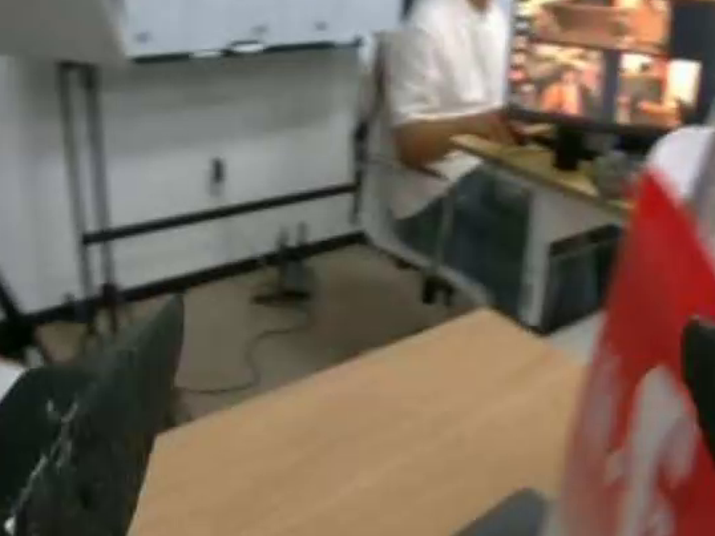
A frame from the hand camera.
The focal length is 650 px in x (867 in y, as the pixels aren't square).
Prompt: quick q: the bag at pixel (673,496) under 0.19 metres from the cam?
A: No
B: Yes
Response: A: No

Prompt: quick q: pixel (429,115) under 4 metres from the cam?
A: Yes
B: No
Response: A: Yes

Prompt: quick q: pixel (242,261) under 2 metres from the cam?
A: No
B: Yes
Response: A: No

Prompt: quick q: pixel (428,366) under 1 metre from the cam?
A: Yes
B: No
Response: A: Yes

Prompt: quick q: pixel (200,240) under 6 metres from the cam?
A: Yes
B: No
Response: A: Yes

Prompt: quick q: pixel (257,131) under 4.6 metres from the cam?
A: No
B: Yes
Response: B: Yes

